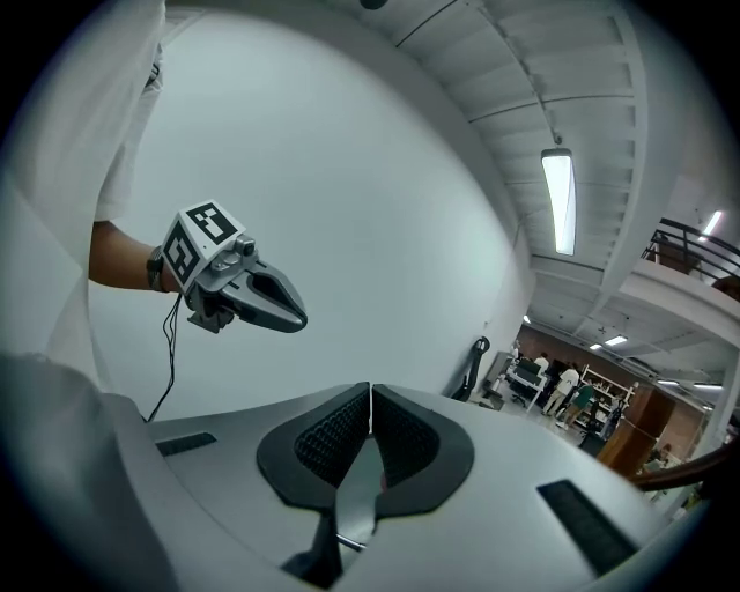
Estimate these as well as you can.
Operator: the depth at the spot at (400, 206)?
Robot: The camera is 80.0cm from the spot at (400, 206).
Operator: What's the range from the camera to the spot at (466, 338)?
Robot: Somewhere near 157.4cm.
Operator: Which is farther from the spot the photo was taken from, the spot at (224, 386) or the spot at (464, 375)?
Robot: Farther: the spot at (464, 375)
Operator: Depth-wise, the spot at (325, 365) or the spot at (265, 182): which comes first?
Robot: The spot at (265, 182) is closest.
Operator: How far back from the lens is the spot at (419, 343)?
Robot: Looks like 119.0cm.
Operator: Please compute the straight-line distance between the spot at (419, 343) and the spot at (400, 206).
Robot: Roughly 89.4cm.
